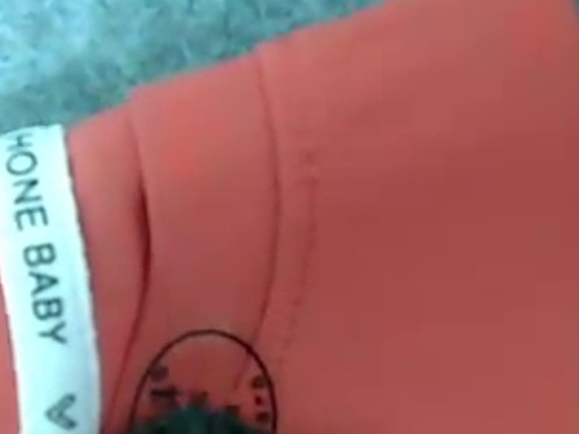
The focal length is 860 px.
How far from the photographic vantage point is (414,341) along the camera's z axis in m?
0.115

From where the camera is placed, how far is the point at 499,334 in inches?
4.53

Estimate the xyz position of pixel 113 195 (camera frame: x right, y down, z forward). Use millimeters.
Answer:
(-23, -3, 112)

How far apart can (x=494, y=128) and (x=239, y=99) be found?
0.107ft

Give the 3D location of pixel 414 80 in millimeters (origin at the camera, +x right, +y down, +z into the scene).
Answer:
(16, -17, 111)

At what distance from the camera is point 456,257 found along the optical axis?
11.4cm

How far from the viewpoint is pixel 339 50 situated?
111mm

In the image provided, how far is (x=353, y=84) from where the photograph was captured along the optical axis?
11.1cm

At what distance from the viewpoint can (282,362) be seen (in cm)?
11.6

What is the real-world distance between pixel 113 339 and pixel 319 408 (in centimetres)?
3.0

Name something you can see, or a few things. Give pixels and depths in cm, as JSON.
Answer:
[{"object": "white collar label", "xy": [42, 322], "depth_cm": 11.3}, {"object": "red fabric", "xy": [509, 305], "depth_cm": 11.5}]

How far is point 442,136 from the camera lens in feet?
0.366

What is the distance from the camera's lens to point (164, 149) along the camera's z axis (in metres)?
0.111

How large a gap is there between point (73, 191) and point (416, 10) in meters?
0.049
